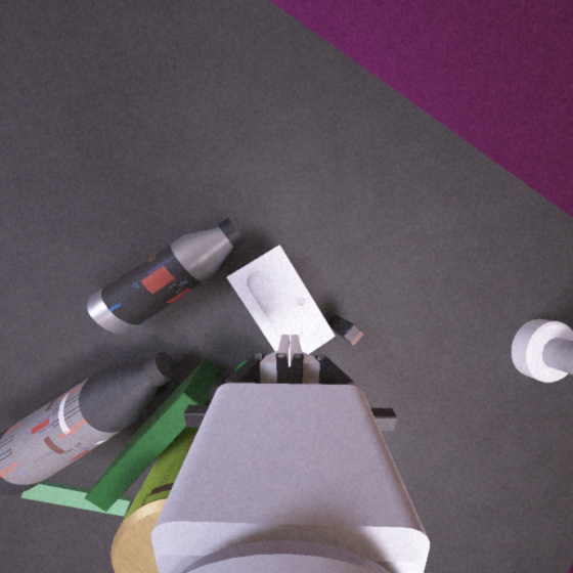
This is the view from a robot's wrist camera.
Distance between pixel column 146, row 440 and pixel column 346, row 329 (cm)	20
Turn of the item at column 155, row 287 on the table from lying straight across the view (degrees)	35
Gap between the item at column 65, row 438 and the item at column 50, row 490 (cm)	4
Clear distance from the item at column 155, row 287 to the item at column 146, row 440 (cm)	7
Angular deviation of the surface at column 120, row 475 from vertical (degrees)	90
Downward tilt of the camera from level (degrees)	82
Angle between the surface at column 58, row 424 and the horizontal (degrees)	21
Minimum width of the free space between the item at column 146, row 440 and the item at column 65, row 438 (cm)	1
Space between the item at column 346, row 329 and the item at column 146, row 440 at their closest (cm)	14
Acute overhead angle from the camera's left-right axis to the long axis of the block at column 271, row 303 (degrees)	58
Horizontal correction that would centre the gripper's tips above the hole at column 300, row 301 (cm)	4
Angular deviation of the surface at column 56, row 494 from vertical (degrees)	90
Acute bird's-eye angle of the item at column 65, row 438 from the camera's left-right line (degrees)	32
